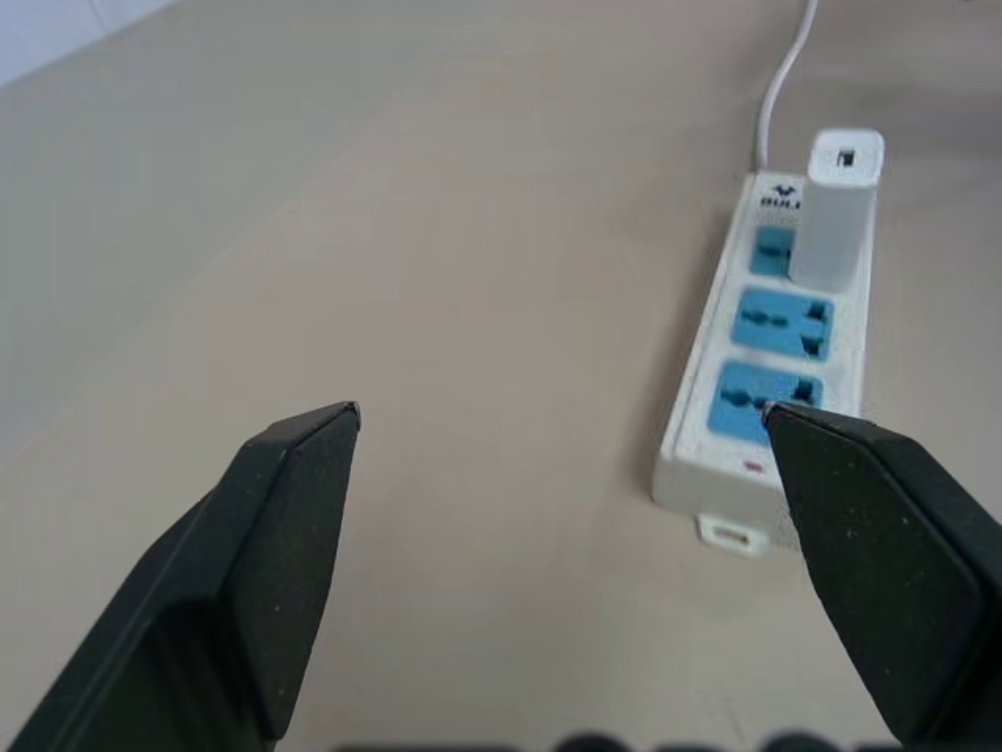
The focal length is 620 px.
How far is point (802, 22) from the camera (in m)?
0.460
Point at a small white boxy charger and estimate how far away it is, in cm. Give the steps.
Pixel: (847, 155)
Opposite edges: (823, 288), (854, 128)
Size in pixels = sqrt((854 - 823)^2 + (288 - 128)^2) = 163 px
Physical size ≈ 5.9 cm
Distance = focal length * physical size / size in pixels = 620 * 5.9 / 163 = 22.4 cm
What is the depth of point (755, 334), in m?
0.223
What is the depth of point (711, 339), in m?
0.225
